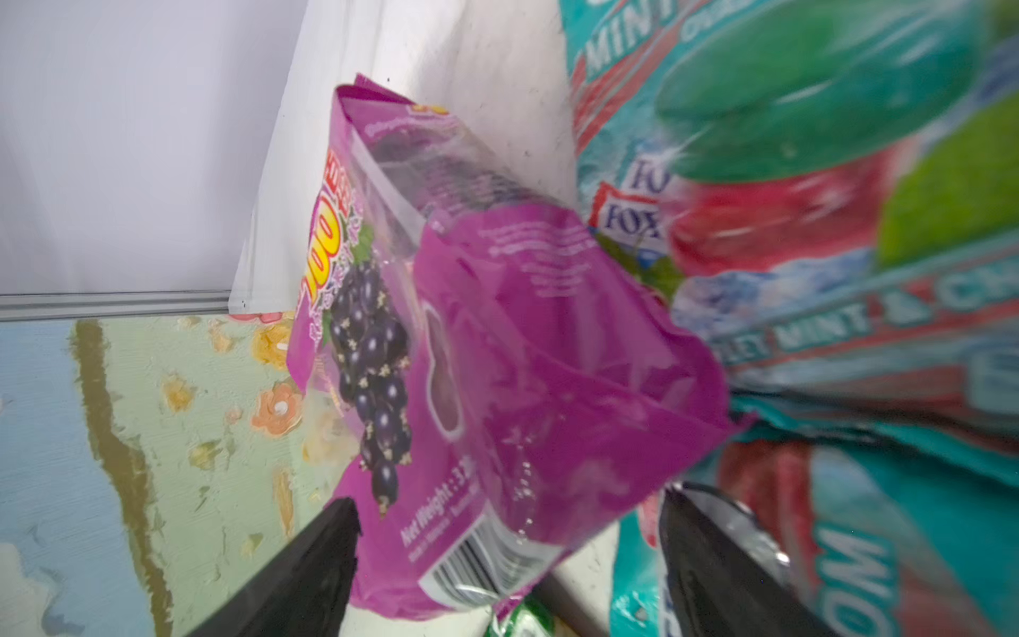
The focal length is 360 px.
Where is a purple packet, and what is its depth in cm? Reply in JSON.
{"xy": [518, 383], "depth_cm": 7.4}
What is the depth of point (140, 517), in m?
0.19
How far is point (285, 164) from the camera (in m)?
0.38
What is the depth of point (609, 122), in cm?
10.6
